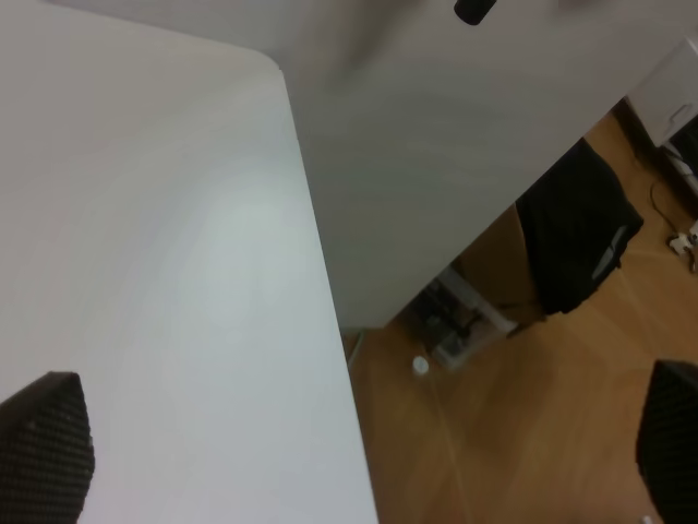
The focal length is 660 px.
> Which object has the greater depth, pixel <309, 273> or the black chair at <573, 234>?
The black chair at <573, 234>, I'd say.
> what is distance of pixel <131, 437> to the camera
0.347 m from the camera.
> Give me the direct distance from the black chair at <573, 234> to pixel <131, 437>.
1.006 m
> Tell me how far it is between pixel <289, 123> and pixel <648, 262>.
~1.932 m
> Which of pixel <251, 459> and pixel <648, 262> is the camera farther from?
Probably pixel <648, 262>.
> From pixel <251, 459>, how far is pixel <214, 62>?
0.354 m or so.
